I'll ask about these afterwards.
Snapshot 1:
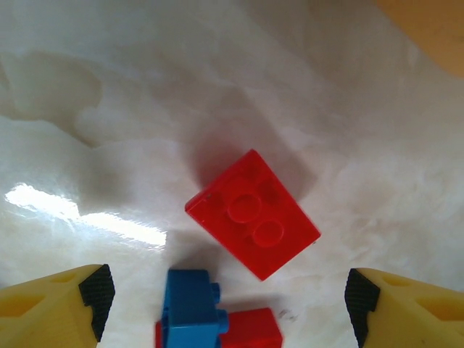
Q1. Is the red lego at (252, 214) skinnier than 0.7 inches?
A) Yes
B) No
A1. B

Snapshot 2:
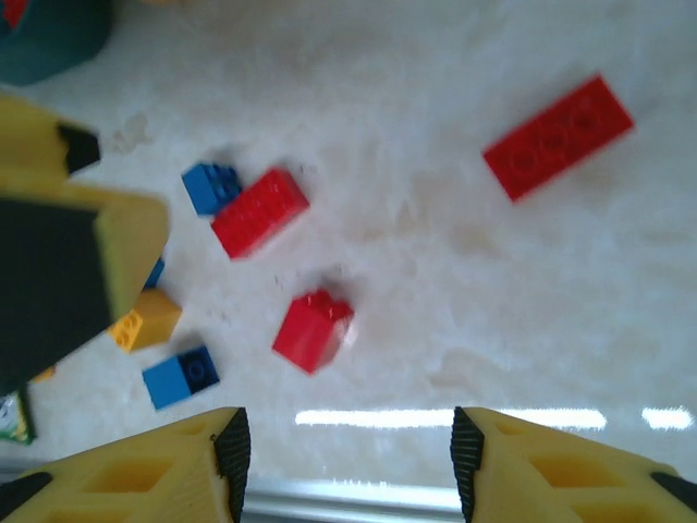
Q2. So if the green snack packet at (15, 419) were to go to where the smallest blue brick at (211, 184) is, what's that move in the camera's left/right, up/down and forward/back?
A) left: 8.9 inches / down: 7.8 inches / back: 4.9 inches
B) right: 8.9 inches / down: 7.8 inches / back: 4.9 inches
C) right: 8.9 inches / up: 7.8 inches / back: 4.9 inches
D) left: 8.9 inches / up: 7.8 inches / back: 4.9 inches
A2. C

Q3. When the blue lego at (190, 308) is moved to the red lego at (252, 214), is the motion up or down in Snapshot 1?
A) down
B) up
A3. B

